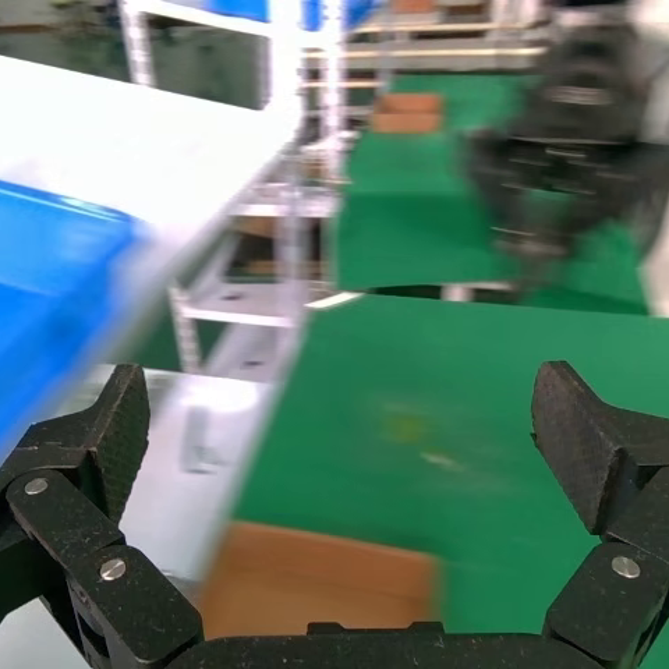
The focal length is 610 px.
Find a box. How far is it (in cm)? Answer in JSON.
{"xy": [293, 577], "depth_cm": 53.8}
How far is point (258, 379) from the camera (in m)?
1.908
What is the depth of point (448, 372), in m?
0.777
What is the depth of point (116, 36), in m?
5.111
